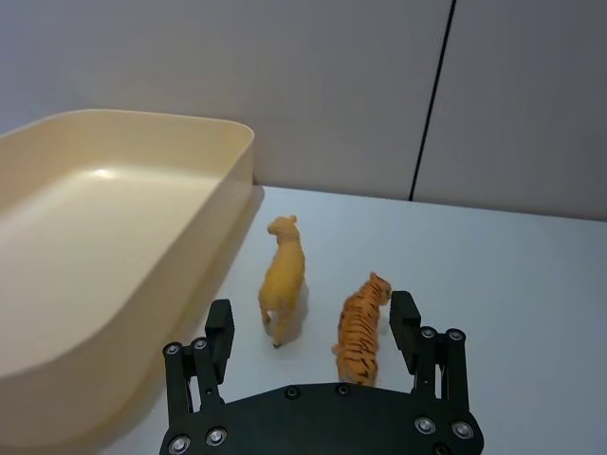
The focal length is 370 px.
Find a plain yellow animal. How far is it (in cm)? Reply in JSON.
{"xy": [282, 281], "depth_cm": 25.8}
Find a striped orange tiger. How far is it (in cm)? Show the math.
Position in the image: (360, 326)
Edges: (338, 324), (377, 330)
Apparent size = sqrt((377 - 338)^2 + (330 - 324)^2) = 39 px
Real size ≈ 2.5 cm
Depth = focal length * real size / apparent size = 370 * 2.5 / 39 = 23.7 cm
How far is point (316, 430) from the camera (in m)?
0.102
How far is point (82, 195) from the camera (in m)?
0.431
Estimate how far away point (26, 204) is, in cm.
39.6
